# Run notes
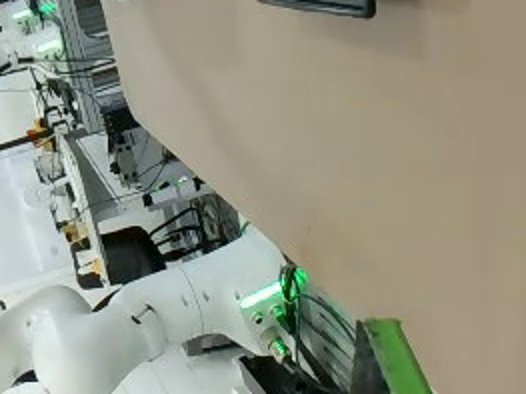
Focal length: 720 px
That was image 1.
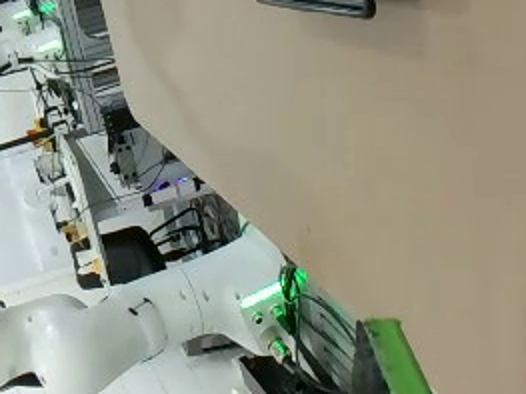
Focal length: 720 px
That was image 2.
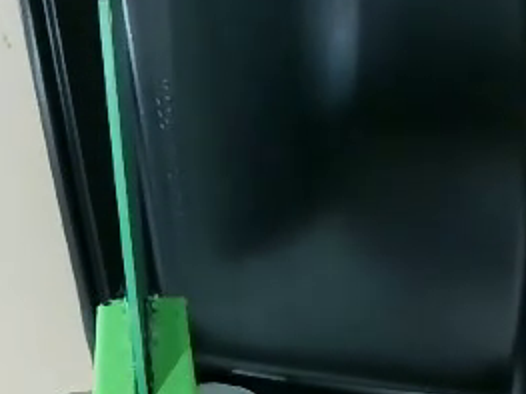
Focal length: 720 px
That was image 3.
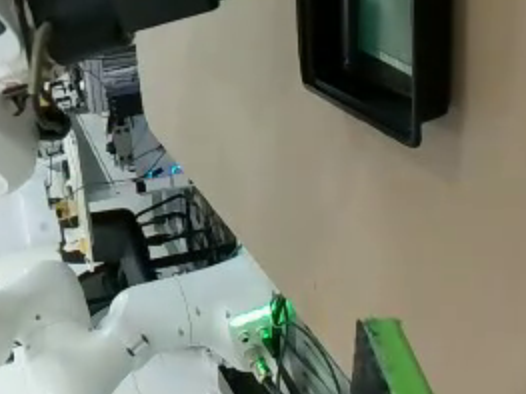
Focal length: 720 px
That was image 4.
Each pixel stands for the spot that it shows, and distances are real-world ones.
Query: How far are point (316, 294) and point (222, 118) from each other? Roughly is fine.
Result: 24 centimeters
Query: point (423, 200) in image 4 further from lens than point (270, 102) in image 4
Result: no
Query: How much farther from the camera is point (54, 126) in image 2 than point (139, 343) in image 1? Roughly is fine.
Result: 184 centimeters
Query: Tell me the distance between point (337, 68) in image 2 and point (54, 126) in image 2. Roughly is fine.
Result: 251 centimeters
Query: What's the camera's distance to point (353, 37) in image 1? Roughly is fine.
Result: 42 centimeters
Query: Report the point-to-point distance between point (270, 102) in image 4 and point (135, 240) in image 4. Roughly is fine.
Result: 280 centimeters
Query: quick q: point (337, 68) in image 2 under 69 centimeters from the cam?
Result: yes
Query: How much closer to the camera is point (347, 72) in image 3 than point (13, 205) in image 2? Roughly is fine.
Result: 244 centimeters
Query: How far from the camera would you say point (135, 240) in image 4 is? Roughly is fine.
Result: 334 centimeters
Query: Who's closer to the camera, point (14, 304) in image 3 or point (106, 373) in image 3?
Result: point (106, 373) in image 3
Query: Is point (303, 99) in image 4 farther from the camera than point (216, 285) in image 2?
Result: no
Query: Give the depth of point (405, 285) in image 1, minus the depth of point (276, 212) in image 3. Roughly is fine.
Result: 25 centimeters
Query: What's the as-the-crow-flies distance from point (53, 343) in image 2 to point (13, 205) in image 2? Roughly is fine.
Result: 183 centimeters
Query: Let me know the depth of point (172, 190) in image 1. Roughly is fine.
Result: 313 centimeters
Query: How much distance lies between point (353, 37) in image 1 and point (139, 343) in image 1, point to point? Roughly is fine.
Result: 65 centimeters
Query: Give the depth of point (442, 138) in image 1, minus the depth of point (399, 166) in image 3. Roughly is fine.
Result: 18 centimeters
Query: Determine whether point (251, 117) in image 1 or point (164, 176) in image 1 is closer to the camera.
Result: point (251, 117) in image 1
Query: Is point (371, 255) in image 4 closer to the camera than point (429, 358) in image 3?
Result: no
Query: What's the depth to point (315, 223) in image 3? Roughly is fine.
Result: 20 centimeters
